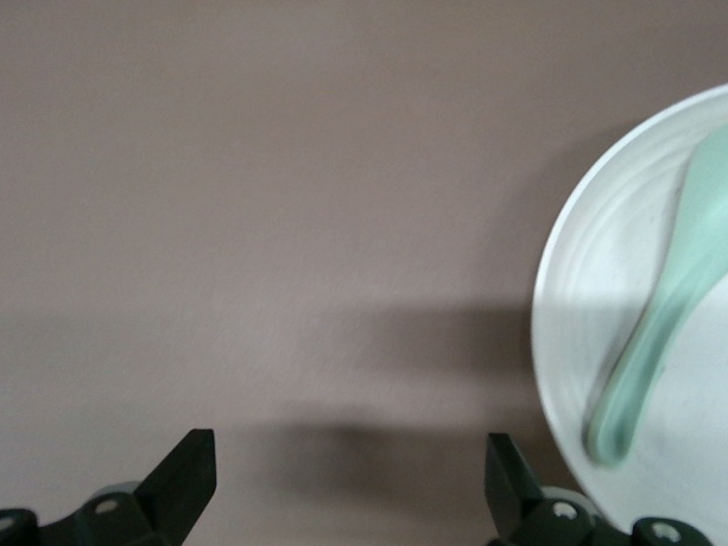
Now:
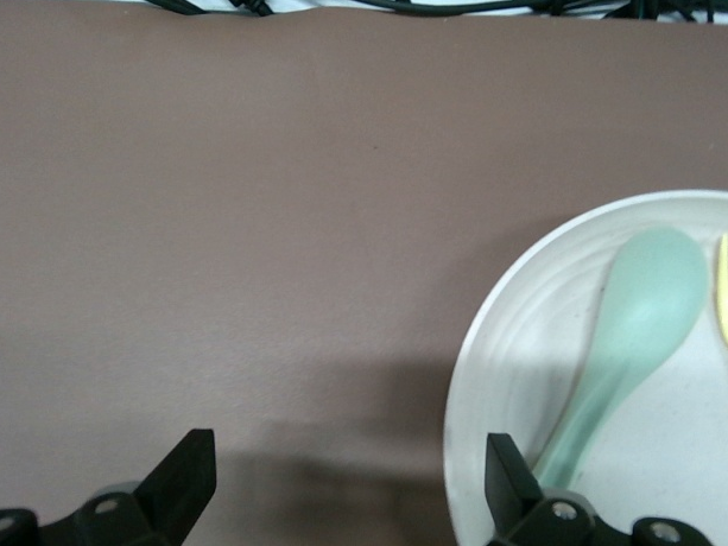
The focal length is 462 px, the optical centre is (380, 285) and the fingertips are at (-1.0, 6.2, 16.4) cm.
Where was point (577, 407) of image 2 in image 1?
[651, 318]
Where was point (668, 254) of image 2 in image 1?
out of view
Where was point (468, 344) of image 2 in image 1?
[547, 254]
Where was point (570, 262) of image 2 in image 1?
[644, 166]
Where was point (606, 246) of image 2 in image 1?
[681, 145]
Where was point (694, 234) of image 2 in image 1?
out of view
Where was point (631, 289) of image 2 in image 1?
[709, 186]
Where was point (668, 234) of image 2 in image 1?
out of view
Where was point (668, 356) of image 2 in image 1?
out of view
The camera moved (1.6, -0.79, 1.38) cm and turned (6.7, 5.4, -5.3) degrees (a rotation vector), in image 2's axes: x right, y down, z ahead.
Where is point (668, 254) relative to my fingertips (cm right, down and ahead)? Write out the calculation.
Match in image 1: out of view, so can't triangulate
Depth by eye ~ 18.5 cm
Right of the camera ~ 11.7 cm
Down from the camera ~ -1.2 cm
From the fingertips = (right, down, depth) - fingertips = (11.7, -1.2, 18.5) - (-1.0, 6.2, 16.4) = (12.7, -7.4, 2.1) cm
Would closing now pinch that exact spot? no
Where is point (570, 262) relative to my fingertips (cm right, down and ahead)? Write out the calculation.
Match in image 1: (644, 166)
Lens distortion: small, but there's too little parallax to triangulate reliably
Depth by eye ~ 19.6 cm
Right of the camera = (x - centre x) * depth / focal length = (570 - 380) * 19.6 / 462 = 8.1 cm
Down from the camera = (y - centre y) * depth / focal length = (262 - 285) * 19.6 / 462 = -1.0 cm
From the fingertips = (right, down, depth) - fingertips = (8.1, -1.0, 19.6) - (-1.0, 6.2, 16.4) = (9.1, -7.2, 3.2) cm
Would closing now pinch that exact spot? no
